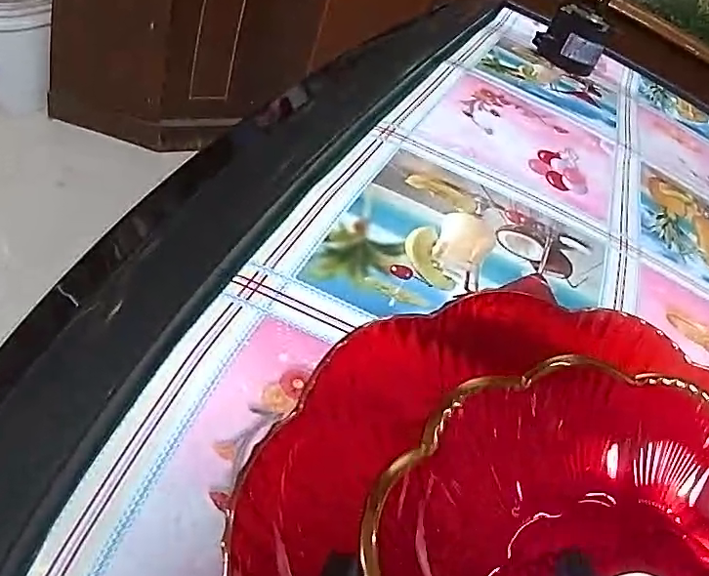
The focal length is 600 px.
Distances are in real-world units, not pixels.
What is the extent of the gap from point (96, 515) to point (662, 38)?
4.391ft

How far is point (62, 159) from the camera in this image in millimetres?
1453

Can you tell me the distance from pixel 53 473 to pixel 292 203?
155 millimetres

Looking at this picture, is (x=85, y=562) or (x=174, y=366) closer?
(x=85, y=562)

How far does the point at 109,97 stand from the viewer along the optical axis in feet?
4.862

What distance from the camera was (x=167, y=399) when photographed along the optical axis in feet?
0.594

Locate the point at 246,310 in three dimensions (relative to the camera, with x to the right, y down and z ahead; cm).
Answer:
(-3.9, 0.7, 21.5)

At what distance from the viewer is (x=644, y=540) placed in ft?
0.512

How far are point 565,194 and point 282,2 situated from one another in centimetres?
124.4

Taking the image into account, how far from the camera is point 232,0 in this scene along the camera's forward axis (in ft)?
4.382

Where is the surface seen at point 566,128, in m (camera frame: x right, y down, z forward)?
(0.150, -0.123, 0.414)

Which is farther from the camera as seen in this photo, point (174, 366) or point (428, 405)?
point (174, 366)

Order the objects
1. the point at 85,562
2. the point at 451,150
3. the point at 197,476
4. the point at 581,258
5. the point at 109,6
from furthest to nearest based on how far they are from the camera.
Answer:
1. the point at 109,6
2. the point at 451,150
3. the point at 581,258
4. the point at 197,476
5. the point at 85,562

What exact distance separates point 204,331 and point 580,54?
46.8 cm

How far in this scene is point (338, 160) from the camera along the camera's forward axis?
0.301 metres

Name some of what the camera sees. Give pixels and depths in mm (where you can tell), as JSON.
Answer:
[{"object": "small red glass plate", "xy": [618, 535]}, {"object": "larger red glass plate", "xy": [306, 457]}, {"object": "table", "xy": [540, 164], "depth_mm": 358}]

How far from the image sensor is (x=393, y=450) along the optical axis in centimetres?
13.8

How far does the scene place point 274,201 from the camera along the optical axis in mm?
263
